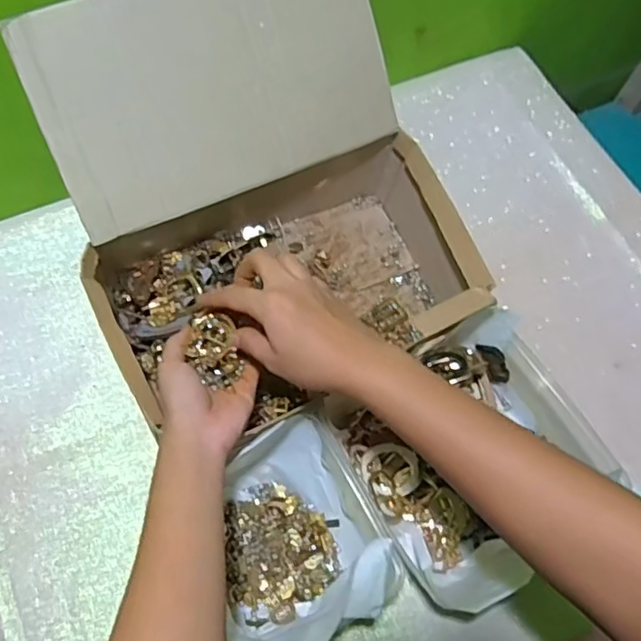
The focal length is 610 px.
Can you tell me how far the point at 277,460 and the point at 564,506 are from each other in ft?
0.873

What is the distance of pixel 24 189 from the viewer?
23.29 inches

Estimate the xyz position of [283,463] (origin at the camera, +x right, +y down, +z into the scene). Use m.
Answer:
(-0.035, 0.130, 0.547)

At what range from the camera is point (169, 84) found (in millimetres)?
546

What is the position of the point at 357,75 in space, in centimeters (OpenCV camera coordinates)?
(3.2, -22.7, 58.4)

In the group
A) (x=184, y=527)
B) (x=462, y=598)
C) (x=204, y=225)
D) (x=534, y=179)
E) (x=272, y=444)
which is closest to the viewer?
(x=184, y=527)

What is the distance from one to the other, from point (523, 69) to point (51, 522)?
74.5 centimetres

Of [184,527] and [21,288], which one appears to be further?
[21,288]

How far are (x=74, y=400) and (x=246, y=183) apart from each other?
0.883 ft

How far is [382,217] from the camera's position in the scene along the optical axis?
0.695 metres

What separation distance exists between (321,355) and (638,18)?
0.827m

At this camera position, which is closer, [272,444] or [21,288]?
[272,444]

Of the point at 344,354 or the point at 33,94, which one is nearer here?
the point at 344,354

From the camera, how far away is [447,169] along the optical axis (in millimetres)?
746

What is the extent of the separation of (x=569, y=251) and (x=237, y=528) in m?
0.460

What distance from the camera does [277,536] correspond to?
52.3cm

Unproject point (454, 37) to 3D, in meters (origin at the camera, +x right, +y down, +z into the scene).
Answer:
(0.160, -0.346, 0.785)

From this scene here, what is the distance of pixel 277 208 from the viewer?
25.25 inches

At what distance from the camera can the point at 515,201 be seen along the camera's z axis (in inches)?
28.56

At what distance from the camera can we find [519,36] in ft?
2.717

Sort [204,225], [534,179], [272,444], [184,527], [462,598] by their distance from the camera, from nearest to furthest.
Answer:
[184,527] → [462,598] → [272,444] → [204,225] → [534,179]

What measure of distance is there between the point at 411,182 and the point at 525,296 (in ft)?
0.589

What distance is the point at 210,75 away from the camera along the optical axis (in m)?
0.554
